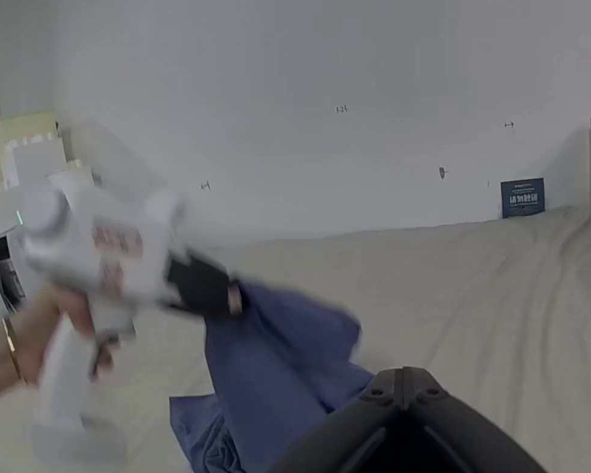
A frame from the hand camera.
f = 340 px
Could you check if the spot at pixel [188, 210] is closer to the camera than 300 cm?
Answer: yes
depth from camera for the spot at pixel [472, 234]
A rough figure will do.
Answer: Somewhere near 96 cm.
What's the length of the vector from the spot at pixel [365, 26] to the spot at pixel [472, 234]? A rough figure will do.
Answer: About 83 cm.
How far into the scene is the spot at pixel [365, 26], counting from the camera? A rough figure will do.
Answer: It's roughly 108 cm from the lens.
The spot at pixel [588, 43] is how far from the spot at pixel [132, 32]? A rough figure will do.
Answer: Roughly 196 cm in a straight line.
